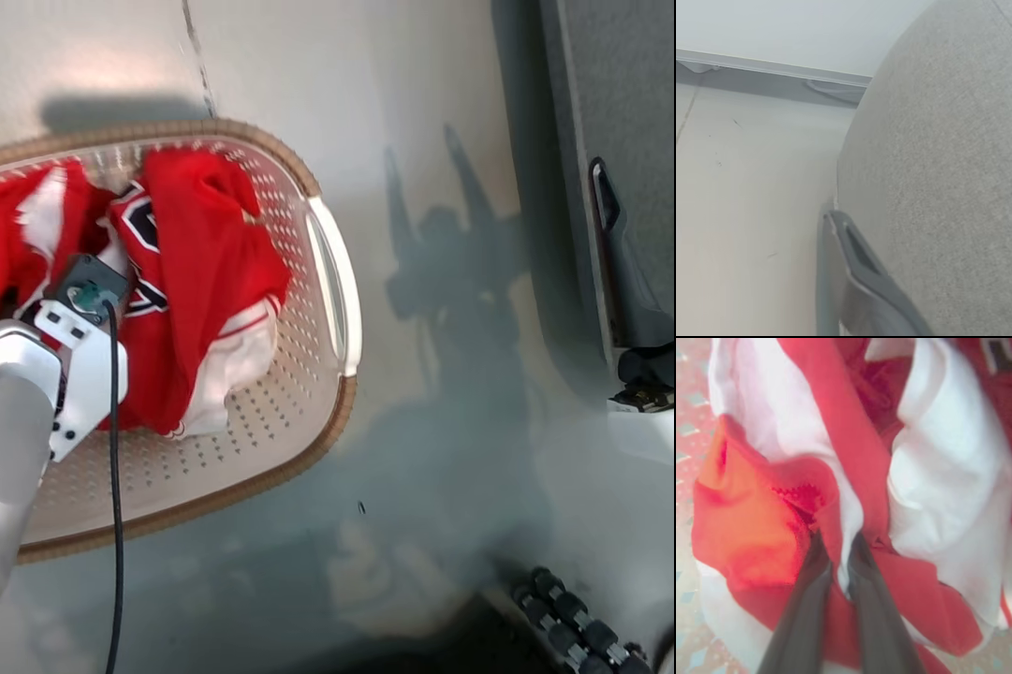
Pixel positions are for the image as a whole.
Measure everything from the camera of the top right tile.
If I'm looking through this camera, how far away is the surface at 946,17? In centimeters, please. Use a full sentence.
From the lens, the surface at 946,17 is about 27.2 centimeters away.
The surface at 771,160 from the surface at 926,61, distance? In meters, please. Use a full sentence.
The estimated distance from the surface at 926,61 to the surface at 771,160 is 0.335 meters.
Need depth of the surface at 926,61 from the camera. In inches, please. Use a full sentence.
The surface at 926,61 appears at a camera distance of 10.3 inches.
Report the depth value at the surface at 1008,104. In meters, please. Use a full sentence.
Looking through the camera, the surface at 1008,104 is about 0.194 meters away.
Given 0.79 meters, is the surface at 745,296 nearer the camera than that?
Yes
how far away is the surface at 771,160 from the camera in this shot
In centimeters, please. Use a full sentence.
Looking through the camera, the surface at 771,160 is about 55.1 centimeters away.
